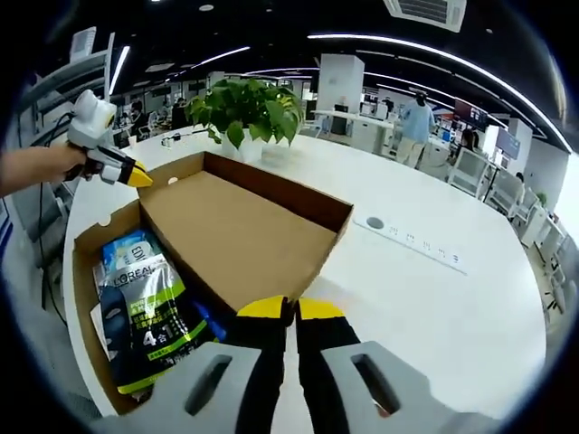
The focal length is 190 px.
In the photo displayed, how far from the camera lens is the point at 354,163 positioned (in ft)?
2.271

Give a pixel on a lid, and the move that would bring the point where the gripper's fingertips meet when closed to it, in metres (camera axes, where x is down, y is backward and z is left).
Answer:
(226, 231), offset (-0.036, -0.080, 0.084)

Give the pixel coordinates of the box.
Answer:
[84, 250]

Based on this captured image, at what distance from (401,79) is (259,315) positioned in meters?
6.830

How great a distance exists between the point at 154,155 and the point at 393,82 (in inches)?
269.64

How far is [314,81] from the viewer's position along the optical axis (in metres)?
4.911

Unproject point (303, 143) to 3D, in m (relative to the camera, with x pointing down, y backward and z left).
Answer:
(-0.342, -0.881, -0.063)

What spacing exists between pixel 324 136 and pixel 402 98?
141.09 inches

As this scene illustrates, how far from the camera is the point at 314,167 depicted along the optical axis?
61.8cm

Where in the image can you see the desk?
(453, 307)

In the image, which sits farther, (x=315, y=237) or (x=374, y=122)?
(x=374, y=122)

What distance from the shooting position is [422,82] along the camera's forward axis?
12.326 feet

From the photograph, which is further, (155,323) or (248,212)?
(248,212)

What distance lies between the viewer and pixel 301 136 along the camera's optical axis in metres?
0.997

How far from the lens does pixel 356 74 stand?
4.117m

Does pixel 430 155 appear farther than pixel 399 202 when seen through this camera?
Yes

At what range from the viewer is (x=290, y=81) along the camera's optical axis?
5211 mm

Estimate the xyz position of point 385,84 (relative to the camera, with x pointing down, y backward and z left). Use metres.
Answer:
(-4.314, -4.692, -3.173)

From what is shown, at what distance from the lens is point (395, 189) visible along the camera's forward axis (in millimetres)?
530

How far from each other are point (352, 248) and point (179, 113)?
2979 millimetres

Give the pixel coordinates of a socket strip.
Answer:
(417, 250)
